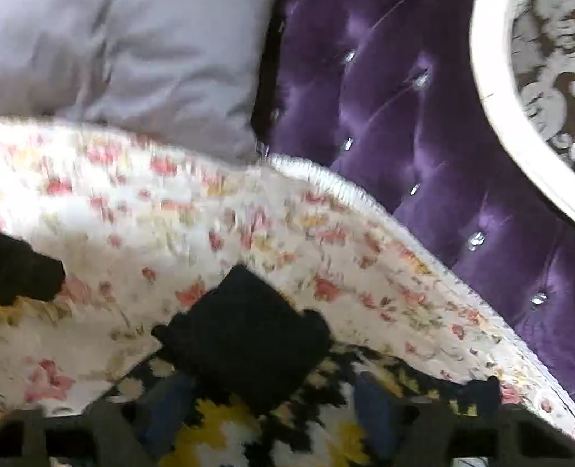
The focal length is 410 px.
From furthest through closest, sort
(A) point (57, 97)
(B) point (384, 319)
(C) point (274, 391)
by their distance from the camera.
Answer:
(A) point (57, 97), (B) point (384, 319), (C) point (274, 391)

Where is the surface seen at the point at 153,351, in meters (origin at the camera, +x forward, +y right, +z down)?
(0.188, -0.065, 0.056)

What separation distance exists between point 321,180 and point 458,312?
210 mm

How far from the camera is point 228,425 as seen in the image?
0.469 ft

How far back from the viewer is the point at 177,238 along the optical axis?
266 mm

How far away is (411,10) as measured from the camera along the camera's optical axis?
16.77 inches

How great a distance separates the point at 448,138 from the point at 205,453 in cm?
39.5

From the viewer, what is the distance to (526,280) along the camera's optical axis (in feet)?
1.15

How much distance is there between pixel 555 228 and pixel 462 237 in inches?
3.94

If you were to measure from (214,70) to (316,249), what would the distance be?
0.20 m

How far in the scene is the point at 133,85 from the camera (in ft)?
1.16

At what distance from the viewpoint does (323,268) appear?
305 millimetres

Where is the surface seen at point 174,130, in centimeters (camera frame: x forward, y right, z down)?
(37.9, -10.6, -10.0)

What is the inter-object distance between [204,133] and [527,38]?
373 mm

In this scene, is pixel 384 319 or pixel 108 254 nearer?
pixel 108 254

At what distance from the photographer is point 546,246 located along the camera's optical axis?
342 mm

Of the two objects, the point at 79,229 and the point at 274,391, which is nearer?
the point at 274,391

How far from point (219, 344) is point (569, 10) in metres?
0.47

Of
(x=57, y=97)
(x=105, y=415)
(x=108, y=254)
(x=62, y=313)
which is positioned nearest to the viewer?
(x=105, y=415)

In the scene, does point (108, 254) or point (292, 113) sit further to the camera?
point (292, 113)

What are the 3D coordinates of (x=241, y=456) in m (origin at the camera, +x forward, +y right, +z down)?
(0.134, -0.016, 0.080)

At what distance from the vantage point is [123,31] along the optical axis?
0.33m

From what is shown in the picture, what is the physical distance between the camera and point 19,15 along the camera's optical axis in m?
0.29
